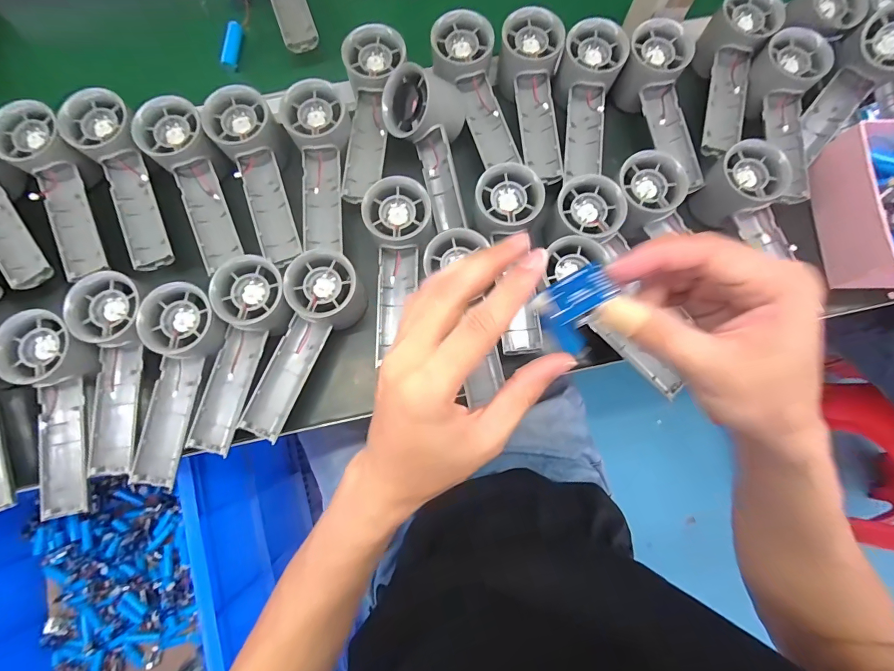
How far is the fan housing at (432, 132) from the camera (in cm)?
35.7
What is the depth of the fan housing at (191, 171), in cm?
35.3
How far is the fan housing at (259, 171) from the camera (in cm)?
35.8
